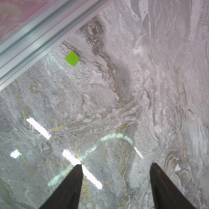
Viewed through the wrist-mounted camera, the aluminium rail located at column 5, row 54 is displaced vertically from the gripper's boresight by 3 in up.
To bring the fingertips to the small green cover located at column 71, row 58, the gripper must move 3 in left, 2 in up and 6 in forward.
Compared with the fingertips, the aluminium rail located at column 5, row 54 sits off to the side by 7 in left.
